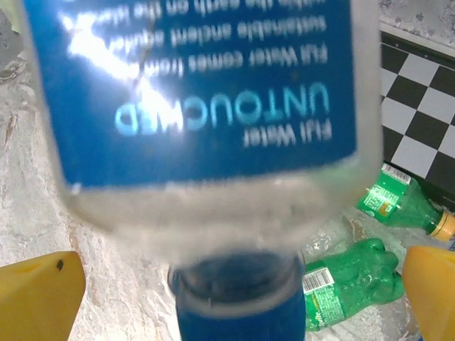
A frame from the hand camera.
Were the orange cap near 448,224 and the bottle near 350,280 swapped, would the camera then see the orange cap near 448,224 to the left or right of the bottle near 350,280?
left
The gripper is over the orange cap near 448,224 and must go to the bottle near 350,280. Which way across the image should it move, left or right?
left
